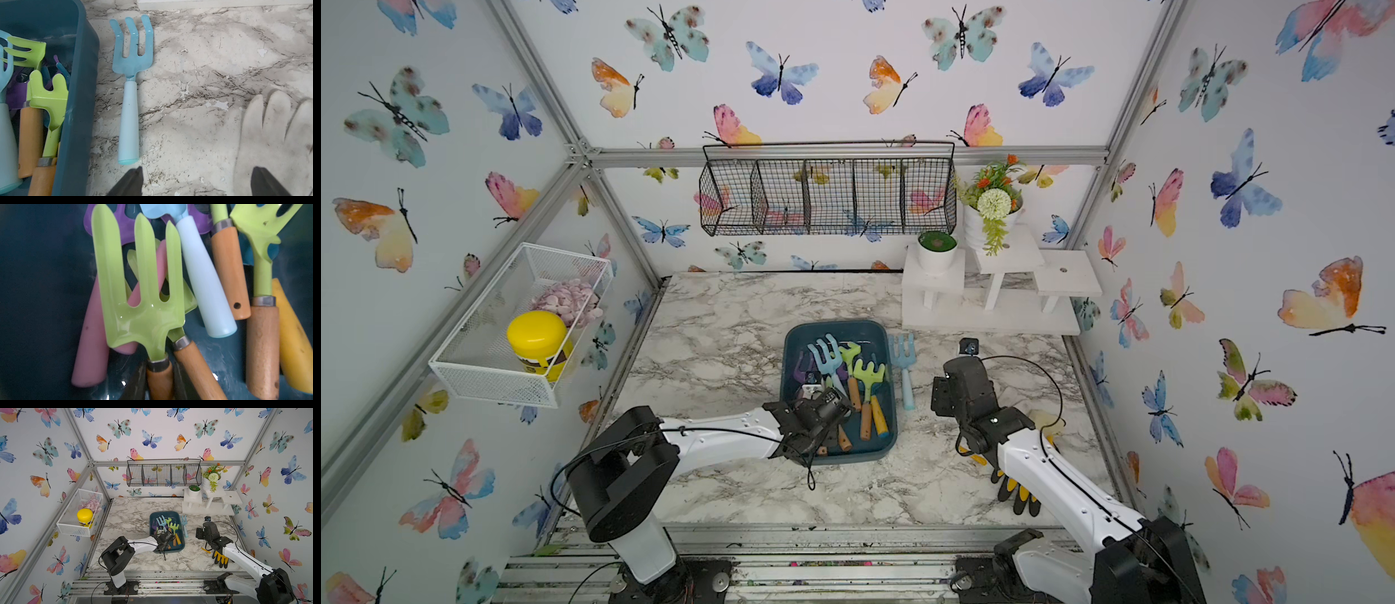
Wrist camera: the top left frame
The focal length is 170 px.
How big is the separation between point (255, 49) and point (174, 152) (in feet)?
0.625

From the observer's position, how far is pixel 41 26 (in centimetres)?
30.9

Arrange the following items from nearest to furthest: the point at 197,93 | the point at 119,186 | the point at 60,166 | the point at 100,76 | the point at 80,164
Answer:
1. the point at 119,186
2. the point at 60,166
3. the point at 80,164
4. the point at 197,93
5. the point at 100,76

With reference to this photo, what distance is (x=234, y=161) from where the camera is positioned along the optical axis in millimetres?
208

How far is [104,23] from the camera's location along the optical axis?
32.4 centimetres

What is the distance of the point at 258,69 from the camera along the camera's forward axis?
0.231m

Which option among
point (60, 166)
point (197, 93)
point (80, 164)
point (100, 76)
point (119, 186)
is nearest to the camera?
point (119, 186)

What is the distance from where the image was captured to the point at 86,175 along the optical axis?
0.234 m

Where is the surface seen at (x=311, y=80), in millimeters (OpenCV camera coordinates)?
(226, -22, 206)

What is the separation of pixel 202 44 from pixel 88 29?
0.167m

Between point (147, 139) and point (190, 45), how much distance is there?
151 millimetres

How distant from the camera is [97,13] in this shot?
336mm

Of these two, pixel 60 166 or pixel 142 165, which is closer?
pixel 60 166

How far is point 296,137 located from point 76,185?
26.3cm

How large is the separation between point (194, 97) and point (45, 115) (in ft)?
0.677

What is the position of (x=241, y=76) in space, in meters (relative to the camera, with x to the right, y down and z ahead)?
(0.129, -0.030, 0.235)

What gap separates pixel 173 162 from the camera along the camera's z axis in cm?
22.7

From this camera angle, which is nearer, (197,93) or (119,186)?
(119,186)

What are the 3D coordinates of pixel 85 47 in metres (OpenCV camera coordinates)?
(-0.089, -0.063, 0.242)

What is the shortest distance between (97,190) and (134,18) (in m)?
0.254

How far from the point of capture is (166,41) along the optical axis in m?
0.284

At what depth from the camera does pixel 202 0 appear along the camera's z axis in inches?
10.82
